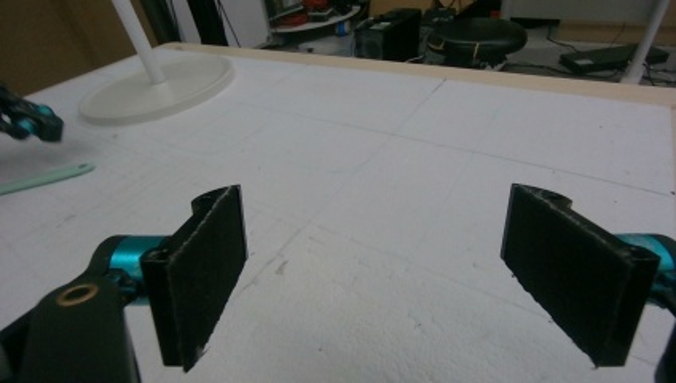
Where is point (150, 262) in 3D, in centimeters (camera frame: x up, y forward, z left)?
(-1.3, 6.2, 3.4)

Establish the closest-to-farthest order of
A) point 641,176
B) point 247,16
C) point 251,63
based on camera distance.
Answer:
point 641,176
point 251,63
point 247,16

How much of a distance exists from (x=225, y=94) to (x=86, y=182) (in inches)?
7.59

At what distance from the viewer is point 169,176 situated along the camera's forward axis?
1.000 feet

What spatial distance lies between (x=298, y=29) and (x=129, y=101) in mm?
2331

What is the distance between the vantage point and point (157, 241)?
0.07 meters

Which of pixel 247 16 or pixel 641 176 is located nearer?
pixel 641 176

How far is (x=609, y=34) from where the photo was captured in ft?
6.56

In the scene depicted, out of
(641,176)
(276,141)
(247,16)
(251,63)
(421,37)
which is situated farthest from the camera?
(247,16)

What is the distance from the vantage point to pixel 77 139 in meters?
0.40

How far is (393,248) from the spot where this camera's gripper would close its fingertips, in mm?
106

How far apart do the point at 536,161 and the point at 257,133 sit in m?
0.25

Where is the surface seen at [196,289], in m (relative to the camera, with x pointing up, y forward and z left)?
(-0.020, 0.071, 0.029)

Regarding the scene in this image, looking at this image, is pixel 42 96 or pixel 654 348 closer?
pixel 654 348

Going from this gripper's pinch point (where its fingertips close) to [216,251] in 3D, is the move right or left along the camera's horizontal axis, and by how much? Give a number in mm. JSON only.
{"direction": "left", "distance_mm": 37}

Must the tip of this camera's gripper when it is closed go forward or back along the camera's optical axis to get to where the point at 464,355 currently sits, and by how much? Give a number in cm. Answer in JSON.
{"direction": "forward", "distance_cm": 4.5}

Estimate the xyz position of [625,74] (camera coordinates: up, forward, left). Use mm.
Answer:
(537, 1559, -1313)

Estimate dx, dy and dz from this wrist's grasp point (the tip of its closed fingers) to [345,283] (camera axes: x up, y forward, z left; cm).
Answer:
(-4.3, 8.4, 0.4)

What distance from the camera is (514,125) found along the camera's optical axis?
0.30 metres

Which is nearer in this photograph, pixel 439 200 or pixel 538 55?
pixel 439 200

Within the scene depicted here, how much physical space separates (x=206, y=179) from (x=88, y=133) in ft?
0.77

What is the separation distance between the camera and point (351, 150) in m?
0.30

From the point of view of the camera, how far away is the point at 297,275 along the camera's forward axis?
0.20m

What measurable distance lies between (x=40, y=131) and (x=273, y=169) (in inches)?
9.14

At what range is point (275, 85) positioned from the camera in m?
0.45

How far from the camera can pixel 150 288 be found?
63 mm

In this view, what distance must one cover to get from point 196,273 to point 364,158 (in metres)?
0.23
